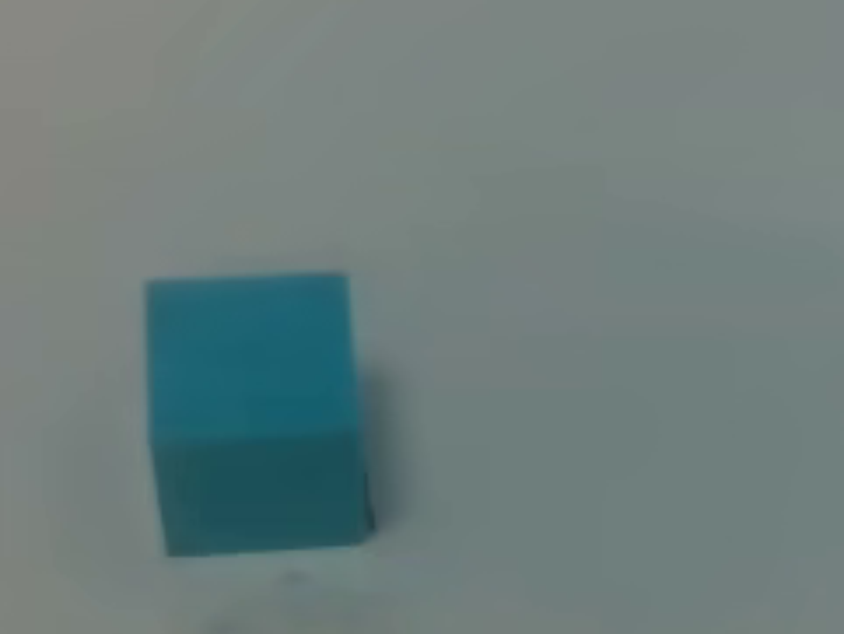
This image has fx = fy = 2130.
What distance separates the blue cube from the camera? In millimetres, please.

414 mm

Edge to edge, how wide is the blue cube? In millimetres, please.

39 mm

